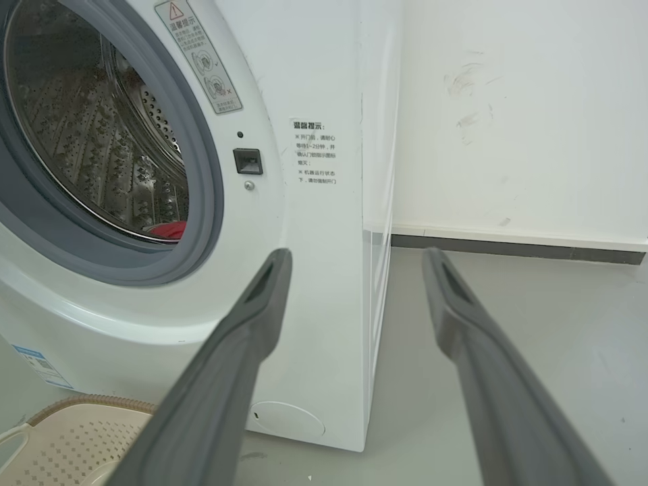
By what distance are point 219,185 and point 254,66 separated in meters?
0.121

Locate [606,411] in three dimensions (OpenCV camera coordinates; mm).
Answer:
(502, 302, 538)

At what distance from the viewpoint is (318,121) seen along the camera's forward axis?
235 millimetres

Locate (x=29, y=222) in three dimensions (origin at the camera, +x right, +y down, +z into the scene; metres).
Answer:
(-0.366, -0.026, 0.428)

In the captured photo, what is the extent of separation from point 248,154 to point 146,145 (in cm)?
55.9

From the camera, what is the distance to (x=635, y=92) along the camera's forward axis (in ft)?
2.036

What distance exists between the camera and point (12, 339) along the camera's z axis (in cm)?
56.9

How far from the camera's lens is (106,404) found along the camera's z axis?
0.486 m

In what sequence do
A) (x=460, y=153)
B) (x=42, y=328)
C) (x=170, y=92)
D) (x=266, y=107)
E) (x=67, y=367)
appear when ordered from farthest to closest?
(x=460, y=153) > (x=67, y=367) > (x=42, y=328) > (x=170, y=92) > (x=266, y=107)

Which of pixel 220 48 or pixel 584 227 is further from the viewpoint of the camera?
pixel 584 227

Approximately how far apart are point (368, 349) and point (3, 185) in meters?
0.492

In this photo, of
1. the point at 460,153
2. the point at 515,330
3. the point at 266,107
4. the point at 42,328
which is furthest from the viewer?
the point at 460,153

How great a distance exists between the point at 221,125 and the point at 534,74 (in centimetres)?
71.2

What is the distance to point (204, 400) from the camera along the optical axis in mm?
65

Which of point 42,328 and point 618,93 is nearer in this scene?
point 42,328

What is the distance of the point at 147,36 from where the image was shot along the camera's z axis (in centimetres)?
25.2

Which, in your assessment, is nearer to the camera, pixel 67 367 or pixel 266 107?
pixel 266 107

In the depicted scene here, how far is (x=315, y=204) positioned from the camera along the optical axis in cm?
27.3

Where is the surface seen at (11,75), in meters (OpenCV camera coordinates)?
(-0.384, -0.205, 0.413)

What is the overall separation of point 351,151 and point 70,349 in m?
0.555

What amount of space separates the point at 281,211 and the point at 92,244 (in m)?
0.318

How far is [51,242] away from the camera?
1.416 feet

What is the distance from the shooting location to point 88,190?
0.610 meters
